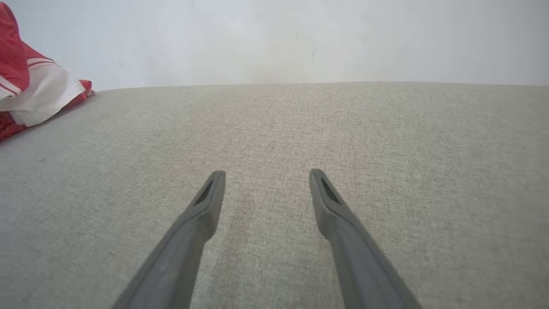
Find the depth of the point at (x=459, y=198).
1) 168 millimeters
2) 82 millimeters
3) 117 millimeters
3)
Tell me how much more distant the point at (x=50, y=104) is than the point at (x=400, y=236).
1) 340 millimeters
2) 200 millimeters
2)
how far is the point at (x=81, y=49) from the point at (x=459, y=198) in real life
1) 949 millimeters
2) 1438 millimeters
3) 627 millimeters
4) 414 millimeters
1)
